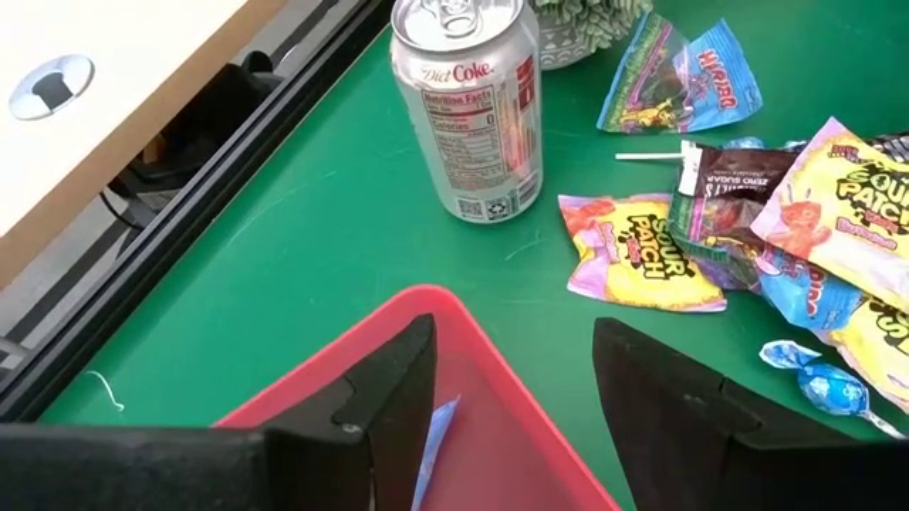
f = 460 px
[request] Say which is nearer to the lens: the silver can or the blue Haribo packet at (x=683, y=90).
[reply] silver can
[request] Find the true width of the blue Haribo packet at (x=683, y=90). Measure in mm. Number only.
[reply] 80
[request] What's the distance from my viewpoint to the candy at (x=635, y=271)? Measure in mm. Number only.
[reply] 232
